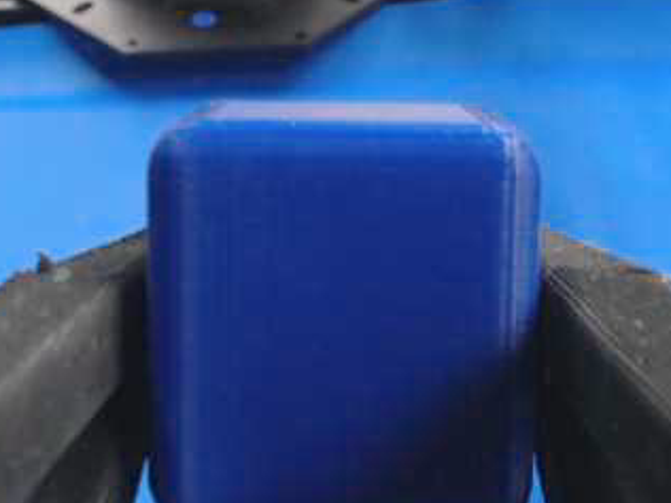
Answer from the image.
Input: Give me the difference in range between the surface at x=608, y=238 and the surface at x=415, y=334, the first being farther.
A: 21 cm
B: 43 cm
Output: B
Input: The surface at x=655, y=1 vs the surface at x=525, y=444: is the first one farther from the camera?
A: Yes
B: No
Output: A
Input: What's the additional depth of the surface at x=179, y=361 compared with the surface at x=13, y=404?
A: 3 cm
B: 10 cm
C: 5 cm
Output: A
Input: Tell me how far into the scene the surface at x=162, y=94 sits, measured from the camera.
A: 114 cm
B: 63 cm
Output: B
Input: Not the pixel distance, the real one: how far is the surface at x=525, y=444 from the surface at x=179, y=361?
A: 7 cm
B: 4 cm
C: 2 cm
Output: B
Input: What's the 3D distance the surface at x=162, y=94 to the surface at x=415, y=334?
A: 153 cm
B: 88 cm
C: 51 cm
Output: C
Input: Between the surface at x=655, y=1 and the surface at x=13, y=404, what's the distance?
A: 60 cm
B: 86 cm
Output: A
